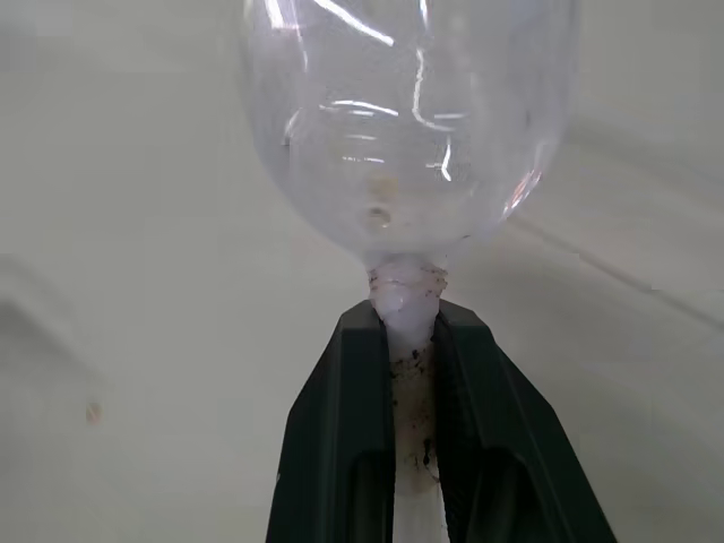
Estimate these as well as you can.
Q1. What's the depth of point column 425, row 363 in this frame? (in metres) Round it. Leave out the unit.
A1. 0.08

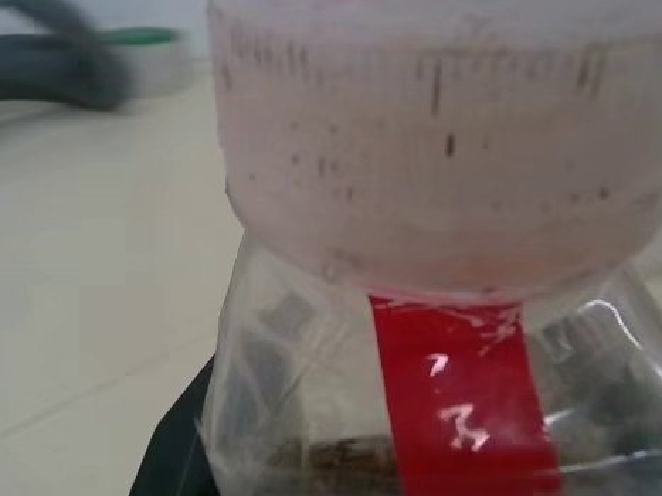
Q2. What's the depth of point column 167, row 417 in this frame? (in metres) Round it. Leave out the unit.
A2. 0.07

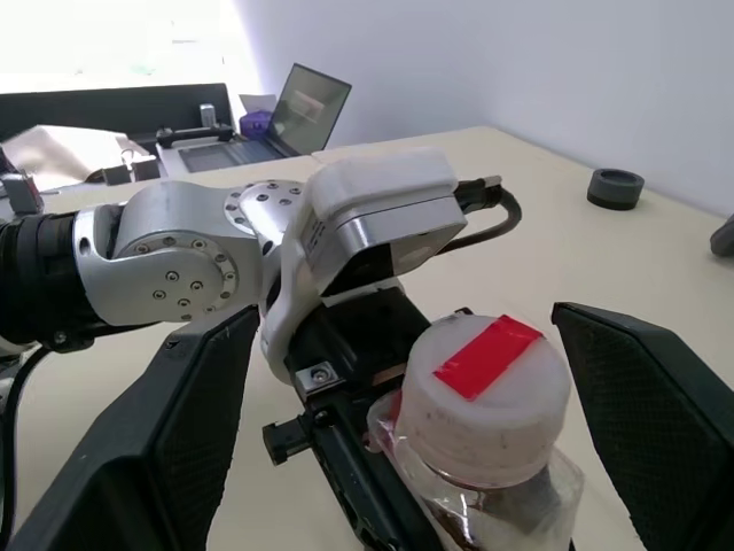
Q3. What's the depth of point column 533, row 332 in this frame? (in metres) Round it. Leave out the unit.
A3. 0.11

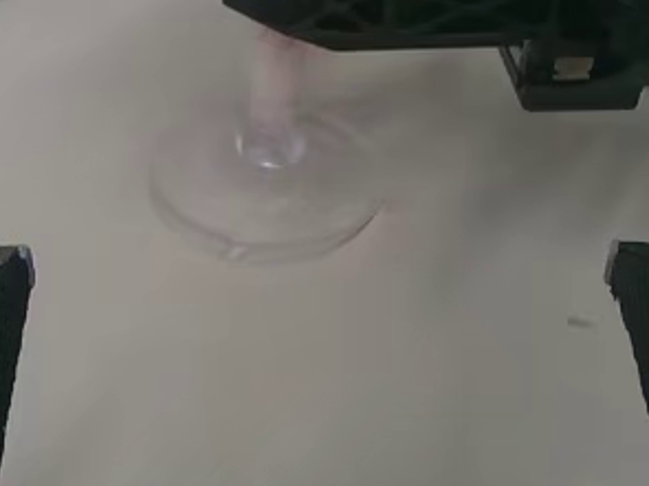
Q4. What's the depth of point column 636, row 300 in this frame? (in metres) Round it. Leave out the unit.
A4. 0.10

